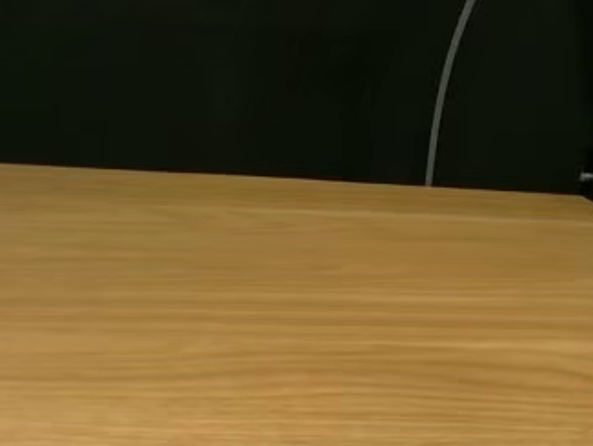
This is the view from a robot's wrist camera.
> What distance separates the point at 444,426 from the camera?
Approximately 33.2 centimeters
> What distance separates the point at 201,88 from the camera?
Approximately 69.7 centimeters
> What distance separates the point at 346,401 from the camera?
Approximately 34.7 centimeters
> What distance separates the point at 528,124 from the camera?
Approximately 69.9 centimeters
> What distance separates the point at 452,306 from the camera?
Approximately 43.5 centimeters
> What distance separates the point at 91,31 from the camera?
Approximately 67.7 centimeters
